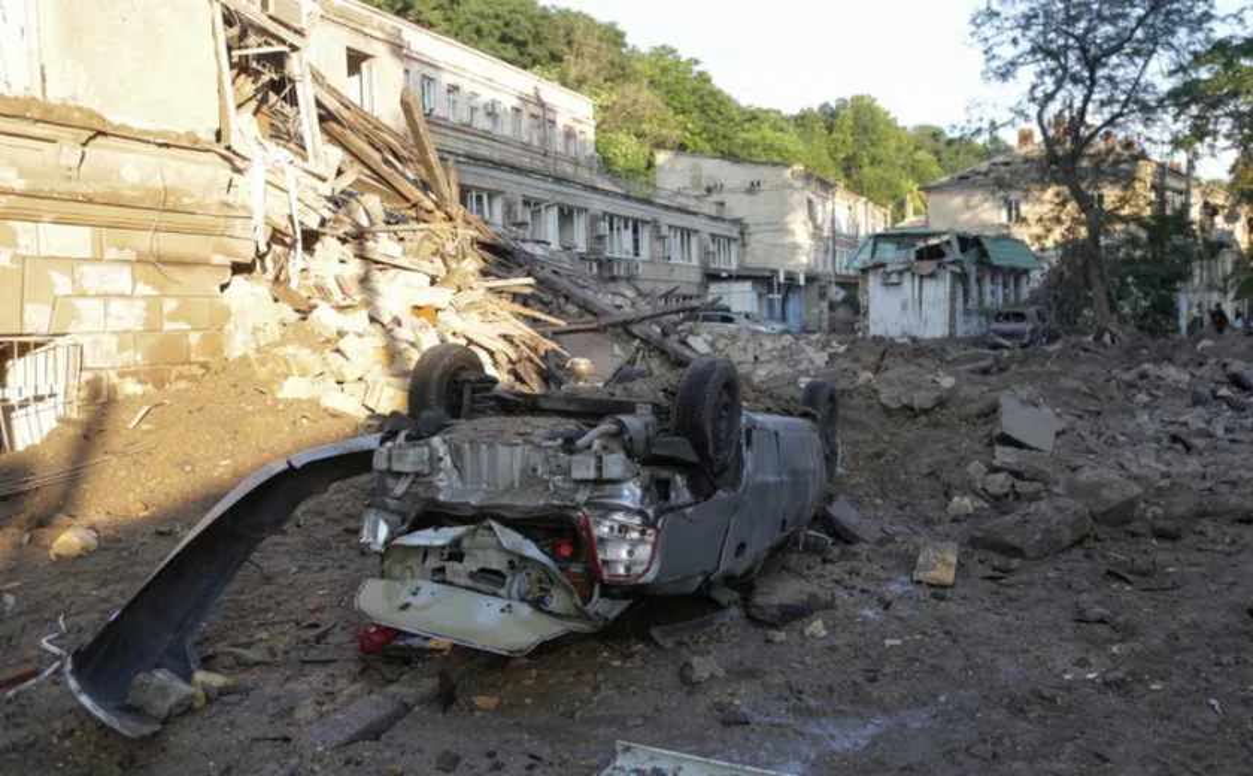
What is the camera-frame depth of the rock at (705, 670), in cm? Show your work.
Opposite edges: (680, 671), (724, 671)
Actual size parallel to the image plane ≈ 25.4 cm
Size in pixels = 724 - 680 = 44 px
Focal length ≈ 950 px
Distance = focal length · actual size / size in pixels = 950 · 25.4 / 44 = 548.4 cm
